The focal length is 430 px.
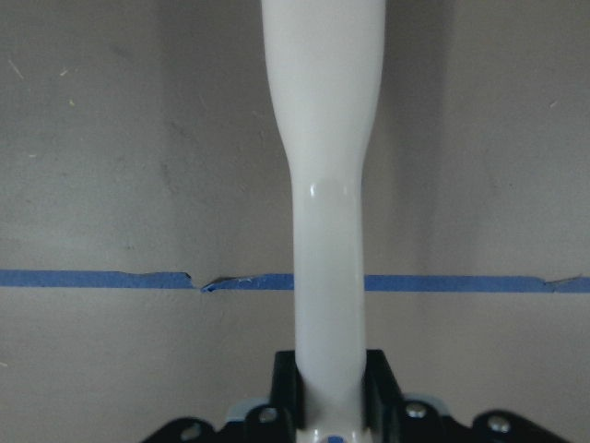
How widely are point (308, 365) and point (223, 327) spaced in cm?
10.1

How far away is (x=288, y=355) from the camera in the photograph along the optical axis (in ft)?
0.504

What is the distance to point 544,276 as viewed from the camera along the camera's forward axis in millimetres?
231

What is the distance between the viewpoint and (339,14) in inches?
5.67

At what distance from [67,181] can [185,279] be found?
0.076m

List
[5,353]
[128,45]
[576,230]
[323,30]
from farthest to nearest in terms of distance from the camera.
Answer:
[5,353] > [576,230] > [128,45] > [323,30]

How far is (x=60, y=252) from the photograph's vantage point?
0.736 feet

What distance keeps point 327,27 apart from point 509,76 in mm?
101

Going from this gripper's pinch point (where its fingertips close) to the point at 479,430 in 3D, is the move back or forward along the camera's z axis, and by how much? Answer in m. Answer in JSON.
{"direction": "back", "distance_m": 0.055}

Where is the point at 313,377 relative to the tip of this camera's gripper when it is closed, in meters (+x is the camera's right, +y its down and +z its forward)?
(-0.006, -0.004, -0.010)

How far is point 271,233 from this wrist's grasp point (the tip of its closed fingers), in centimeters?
8.4

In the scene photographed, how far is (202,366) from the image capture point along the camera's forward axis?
25.0cm

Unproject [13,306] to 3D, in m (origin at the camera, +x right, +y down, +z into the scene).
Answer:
(-0.156, 0.046, 0.235)

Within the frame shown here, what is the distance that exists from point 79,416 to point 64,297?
0.275 ft

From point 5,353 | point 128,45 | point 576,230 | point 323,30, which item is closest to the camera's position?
point 323,30

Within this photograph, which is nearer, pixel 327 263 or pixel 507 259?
pixel 327 263

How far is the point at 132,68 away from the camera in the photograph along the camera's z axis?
19.4 centimetres

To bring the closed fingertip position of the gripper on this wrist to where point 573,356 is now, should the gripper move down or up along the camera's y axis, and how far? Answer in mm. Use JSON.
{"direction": "down", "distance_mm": 21}

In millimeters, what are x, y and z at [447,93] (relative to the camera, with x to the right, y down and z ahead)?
(70, -60, 198)

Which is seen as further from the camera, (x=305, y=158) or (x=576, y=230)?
(x=576, y=230)

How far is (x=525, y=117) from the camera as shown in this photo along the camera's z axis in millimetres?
202

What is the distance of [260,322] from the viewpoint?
24.0 centimetres

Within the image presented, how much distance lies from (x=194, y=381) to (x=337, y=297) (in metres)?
0.145

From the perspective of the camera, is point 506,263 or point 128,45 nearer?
point 128,45

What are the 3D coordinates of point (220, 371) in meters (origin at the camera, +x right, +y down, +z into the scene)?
(-0.044, 0.087, 0.251)

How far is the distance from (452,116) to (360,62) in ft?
0.240

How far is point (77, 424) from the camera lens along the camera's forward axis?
0.264 meters
